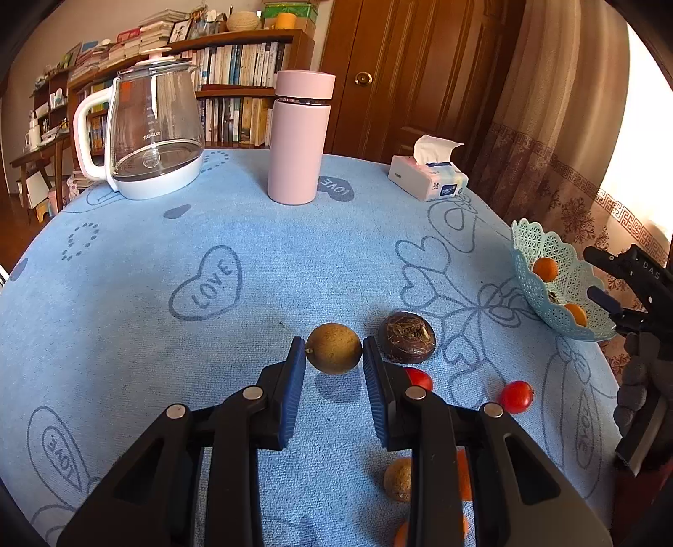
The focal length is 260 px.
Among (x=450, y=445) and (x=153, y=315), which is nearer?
(x=450, y=445)

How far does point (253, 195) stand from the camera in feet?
1.008

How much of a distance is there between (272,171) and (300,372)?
0.255 m

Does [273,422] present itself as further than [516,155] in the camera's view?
No

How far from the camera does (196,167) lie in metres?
0.310

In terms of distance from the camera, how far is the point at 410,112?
96.7 centimetres

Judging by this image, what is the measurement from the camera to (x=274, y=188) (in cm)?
29.9

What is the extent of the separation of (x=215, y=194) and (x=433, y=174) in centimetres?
32.1

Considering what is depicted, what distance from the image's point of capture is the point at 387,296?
0.223 meters

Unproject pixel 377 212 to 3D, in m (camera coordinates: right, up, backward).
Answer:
(0.057, 0.085, -0.326)

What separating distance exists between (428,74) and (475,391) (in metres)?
1.230

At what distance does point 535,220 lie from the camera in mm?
749

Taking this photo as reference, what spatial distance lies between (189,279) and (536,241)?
1.503ft

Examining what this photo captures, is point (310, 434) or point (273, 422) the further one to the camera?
point (310, 434)

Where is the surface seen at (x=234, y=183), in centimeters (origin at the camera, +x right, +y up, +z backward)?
(-13.8, 13.0, -32.2)

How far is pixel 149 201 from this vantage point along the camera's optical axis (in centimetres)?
25.8

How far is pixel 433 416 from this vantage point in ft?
0.218
